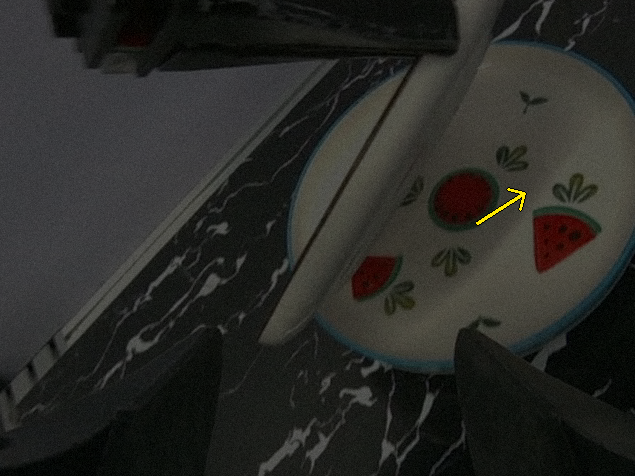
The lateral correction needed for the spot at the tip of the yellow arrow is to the right.
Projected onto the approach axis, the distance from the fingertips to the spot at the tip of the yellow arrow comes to 144 millimetres.
